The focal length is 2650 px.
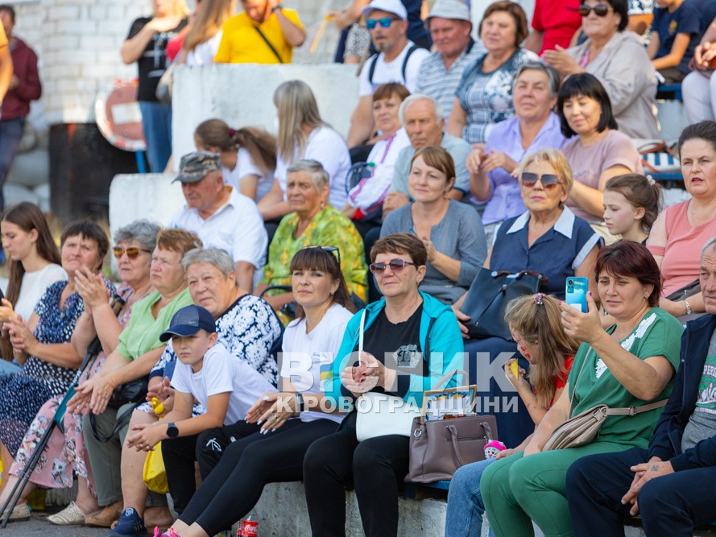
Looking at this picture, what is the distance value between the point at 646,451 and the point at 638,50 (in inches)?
266

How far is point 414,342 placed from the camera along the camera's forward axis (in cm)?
1154

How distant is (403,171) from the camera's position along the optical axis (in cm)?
1568

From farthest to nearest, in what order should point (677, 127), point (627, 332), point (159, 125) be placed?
point (159, 125) > point (677, 127) > point (627, 332)

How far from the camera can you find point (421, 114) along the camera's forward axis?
15.3 m

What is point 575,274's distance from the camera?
1239 cm

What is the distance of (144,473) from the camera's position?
42.9 ft

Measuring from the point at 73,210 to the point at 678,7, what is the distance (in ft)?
28.2

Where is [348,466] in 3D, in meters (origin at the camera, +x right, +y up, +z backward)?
(-0.04, -0.85, -11.34)

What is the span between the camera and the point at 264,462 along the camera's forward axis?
11.6 m

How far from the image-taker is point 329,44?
33505mm

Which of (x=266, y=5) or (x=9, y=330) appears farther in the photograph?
(x=266, y=5)

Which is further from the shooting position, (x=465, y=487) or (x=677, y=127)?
(x=677, y=127)

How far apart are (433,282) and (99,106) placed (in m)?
12.7

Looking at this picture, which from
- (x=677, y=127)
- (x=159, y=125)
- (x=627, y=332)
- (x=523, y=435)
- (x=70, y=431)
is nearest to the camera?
(x=627, y=332)

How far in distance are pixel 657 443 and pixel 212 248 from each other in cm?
458

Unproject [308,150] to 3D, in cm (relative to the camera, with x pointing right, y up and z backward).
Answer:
(-32, 77, -1724)

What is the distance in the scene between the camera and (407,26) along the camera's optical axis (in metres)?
20.3

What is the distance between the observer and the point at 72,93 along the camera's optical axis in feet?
104

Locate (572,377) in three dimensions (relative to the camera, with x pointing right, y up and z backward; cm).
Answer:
(81, -42, -1006)

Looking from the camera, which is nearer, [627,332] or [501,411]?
[627,332]

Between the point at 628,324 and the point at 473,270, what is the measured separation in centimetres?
395

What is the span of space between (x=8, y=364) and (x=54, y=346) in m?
1.19
